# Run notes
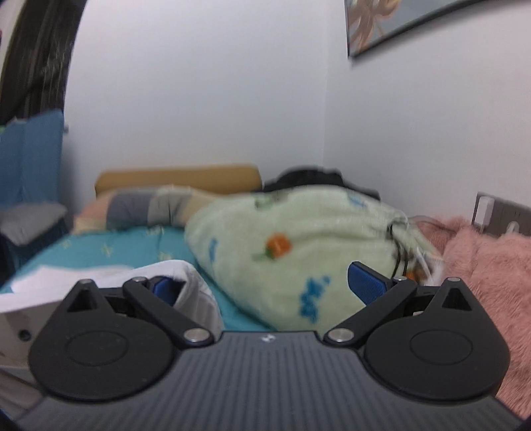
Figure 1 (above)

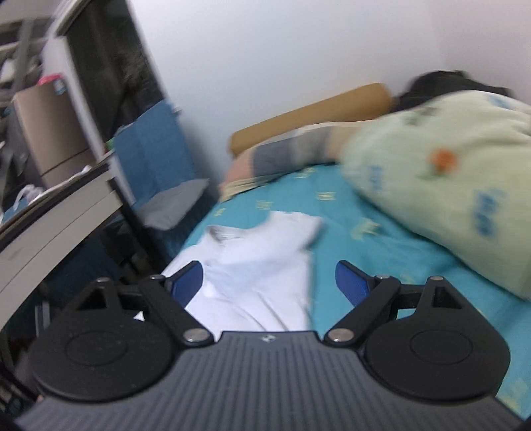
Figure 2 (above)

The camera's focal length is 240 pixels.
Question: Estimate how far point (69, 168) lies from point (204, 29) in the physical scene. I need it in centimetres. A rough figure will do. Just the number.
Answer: 142

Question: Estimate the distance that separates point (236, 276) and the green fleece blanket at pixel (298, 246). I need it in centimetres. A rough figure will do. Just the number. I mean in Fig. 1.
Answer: 12

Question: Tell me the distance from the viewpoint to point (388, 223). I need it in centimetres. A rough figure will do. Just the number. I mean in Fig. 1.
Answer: 38

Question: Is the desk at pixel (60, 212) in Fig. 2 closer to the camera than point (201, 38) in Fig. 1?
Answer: Yes.

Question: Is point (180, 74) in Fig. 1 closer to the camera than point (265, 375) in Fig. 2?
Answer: No.

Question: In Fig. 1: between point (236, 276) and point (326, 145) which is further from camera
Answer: point (326, 145)

